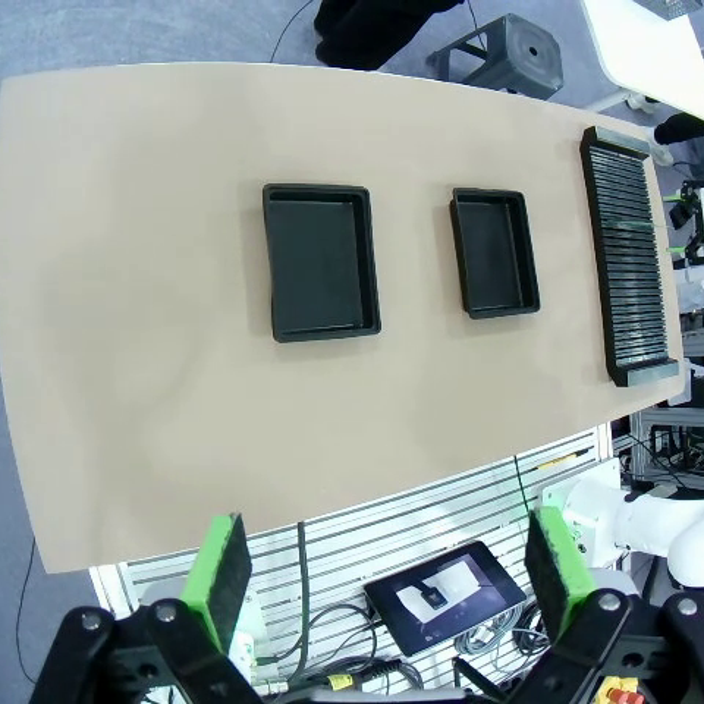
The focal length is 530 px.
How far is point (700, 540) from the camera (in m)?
0.702
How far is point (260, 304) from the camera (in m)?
0.618
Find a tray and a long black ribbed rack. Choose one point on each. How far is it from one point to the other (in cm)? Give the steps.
Tray: pixel (320, 248), depth ≈ 65.3 cm
Long black ribbed rack: pixel (613, 157), depth ≈ 90.8 cm
Offset in the image plane ≈ 57.9 cm
Depth offset = 90.8 - 65.3 = 25.5 cm
Total distance = √(offset in the image plane² + depth offset²) = √(57.9² + 25.5²) = 63.3 cm
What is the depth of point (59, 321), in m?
0.506
